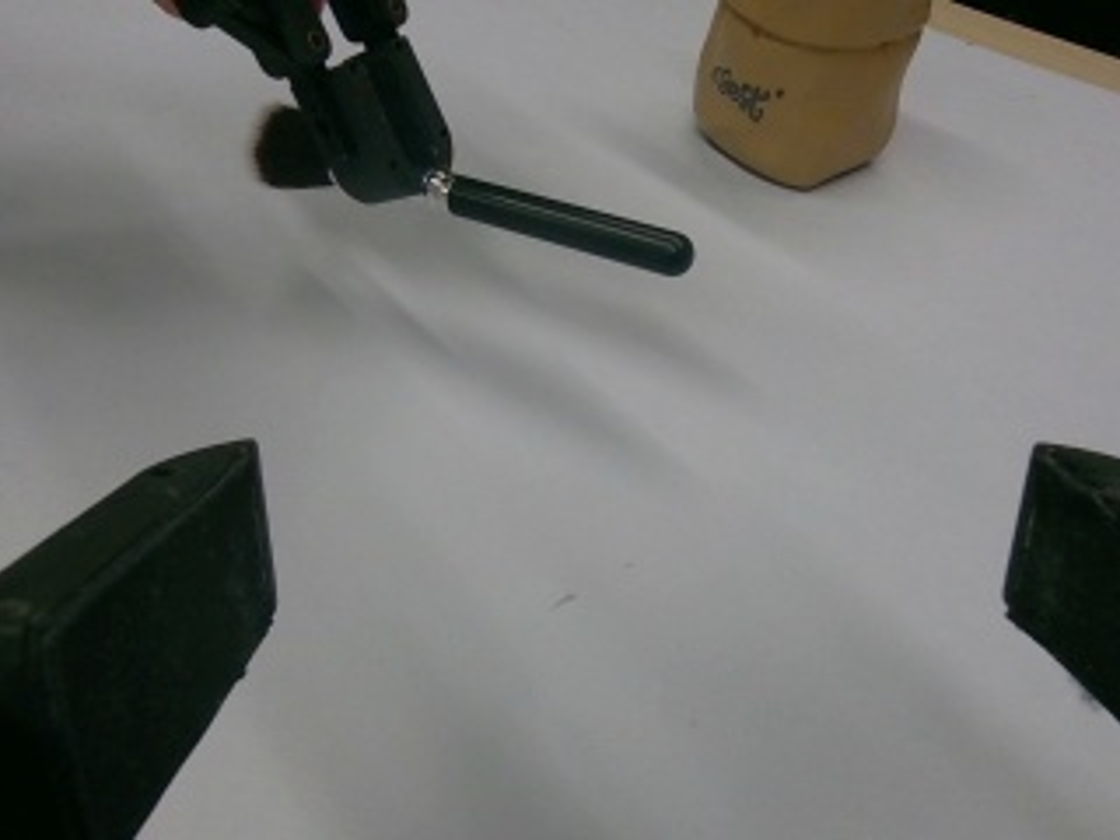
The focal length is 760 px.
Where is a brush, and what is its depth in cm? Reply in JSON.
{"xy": [568, 222], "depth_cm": 21.0}
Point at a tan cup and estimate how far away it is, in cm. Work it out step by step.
Position in the image: (803, 82)
Opposite edges: (694, 96), (897, 96)
Size in pixels = 897 - 694 = 203 px
Real size ≈ 8.1 cm
Distance = focal length * real size / size in pixels = 760 * 8.1 / 203 = 30.3 cm
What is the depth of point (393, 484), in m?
0.21
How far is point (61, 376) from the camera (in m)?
0.24
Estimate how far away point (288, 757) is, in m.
0.17
